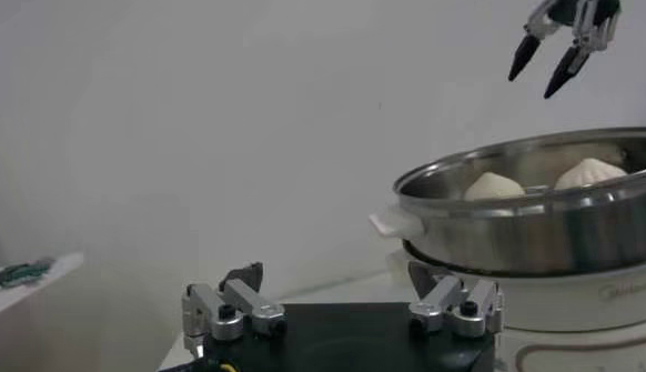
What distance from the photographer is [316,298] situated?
0.711 meters

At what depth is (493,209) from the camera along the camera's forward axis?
0.322 m

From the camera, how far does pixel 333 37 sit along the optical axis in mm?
677

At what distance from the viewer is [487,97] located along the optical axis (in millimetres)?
708

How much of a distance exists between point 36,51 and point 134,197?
0.314 metres

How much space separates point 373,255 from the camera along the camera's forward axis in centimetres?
75.1

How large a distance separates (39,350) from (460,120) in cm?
97.9

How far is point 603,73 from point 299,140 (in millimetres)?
585

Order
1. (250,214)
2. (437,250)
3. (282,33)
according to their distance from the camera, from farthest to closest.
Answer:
(250,214) → (282,33) → (437,250)

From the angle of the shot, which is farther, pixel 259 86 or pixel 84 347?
pixel 84 347

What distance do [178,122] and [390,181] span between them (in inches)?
16.69

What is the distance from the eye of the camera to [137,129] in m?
0.683

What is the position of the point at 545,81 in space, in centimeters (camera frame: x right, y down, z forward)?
(42.5, -19.9, 70.5)

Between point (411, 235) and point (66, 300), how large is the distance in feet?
2.393

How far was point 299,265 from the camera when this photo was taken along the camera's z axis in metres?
0.746

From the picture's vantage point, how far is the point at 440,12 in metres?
0.680

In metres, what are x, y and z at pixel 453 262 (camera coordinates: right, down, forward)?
(0.128, 0.075, 0.363)

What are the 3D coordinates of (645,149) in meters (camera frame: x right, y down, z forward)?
(0.378, -0.043, 0.435)

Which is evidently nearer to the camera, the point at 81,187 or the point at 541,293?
the point at 541,293

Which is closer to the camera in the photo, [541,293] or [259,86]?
[541,293]

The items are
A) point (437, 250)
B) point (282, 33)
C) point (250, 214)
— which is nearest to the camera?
point (437, 250)

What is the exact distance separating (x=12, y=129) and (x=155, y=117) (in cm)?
27.1

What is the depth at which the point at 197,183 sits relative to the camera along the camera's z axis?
70.7cm
